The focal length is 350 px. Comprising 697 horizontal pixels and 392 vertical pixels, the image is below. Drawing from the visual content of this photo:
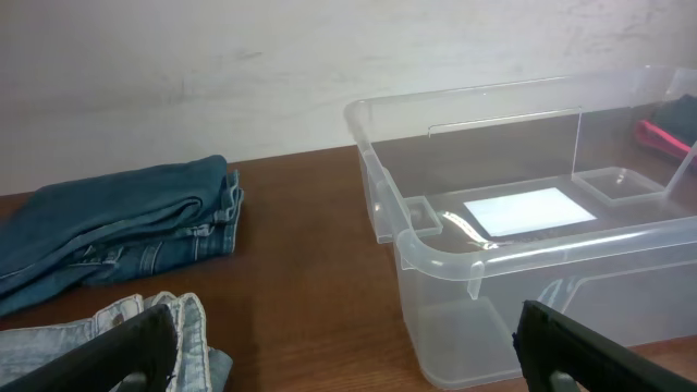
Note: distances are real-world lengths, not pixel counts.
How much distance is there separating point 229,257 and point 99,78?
0.36 metres

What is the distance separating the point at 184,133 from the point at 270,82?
0.17 m

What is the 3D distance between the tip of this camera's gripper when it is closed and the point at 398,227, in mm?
102

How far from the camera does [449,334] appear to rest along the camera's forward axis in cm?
21.3

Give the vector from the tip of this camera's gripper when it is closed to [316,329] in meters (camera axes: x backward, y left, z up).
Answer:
(-0.204, 0.028, -0.078)

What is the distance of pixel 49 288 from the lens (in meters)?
0.34

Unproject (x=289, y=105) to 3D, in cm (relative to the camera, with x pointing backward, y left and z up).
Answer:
(-58.4, 10.1, 15.2)

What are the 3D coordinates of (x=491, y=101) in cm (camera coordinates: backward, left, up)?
(-40.2, -16.2, 10.9)

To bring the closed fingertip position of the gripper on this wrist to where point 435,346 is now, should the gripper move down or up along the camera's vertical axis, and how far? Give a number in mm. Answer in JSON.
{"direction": "down", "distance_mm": 62}

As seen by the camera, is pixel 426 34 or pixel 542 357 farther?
pixel 426 34

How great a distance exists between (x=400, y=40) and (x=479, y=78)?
163mm

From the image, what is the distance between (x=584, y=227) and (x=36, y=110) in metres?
0.76

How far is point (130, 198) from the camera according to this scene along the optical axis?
0.42 metres

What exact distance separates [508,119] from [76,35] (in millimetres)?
588

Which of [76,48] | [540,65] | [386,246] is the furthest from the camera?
[540,65]

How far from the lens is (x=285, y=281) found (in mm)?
352

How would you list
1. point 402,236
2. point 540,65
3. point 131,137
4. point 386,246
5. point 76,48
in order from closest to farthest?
point 402,236, point 386,246, point 76,48, point 131,137, point 540,65

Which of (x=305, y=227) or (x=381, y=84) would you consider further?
(x=381, y=84)

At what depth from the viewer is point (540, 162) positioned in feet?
1.49

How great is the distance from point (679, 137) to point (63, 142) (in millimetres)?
840

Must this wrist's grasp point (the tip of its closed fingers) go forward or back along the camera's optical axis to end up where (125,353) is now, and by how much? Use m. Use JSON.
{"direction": "back", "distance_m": 0.021}

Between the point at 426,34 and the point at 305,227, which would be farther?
the point at 426,34

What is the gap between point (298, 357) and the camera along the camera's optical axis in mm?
277

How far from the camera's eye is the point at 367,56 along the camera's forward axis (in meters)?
0.57

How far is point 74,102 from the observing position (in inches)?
20.81

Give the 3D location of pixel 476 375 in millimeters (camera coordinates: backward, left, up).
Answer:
(-234, -84, -119)

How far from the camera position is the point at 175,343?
3.77 inches
